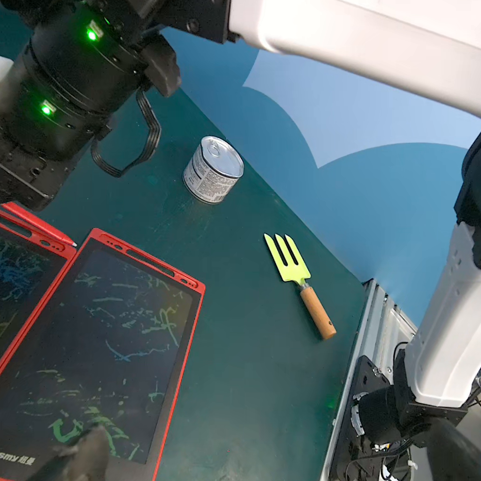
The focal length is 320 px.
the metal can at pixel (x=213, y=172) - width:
7 cm
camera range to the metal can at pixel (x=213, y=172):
44 cm
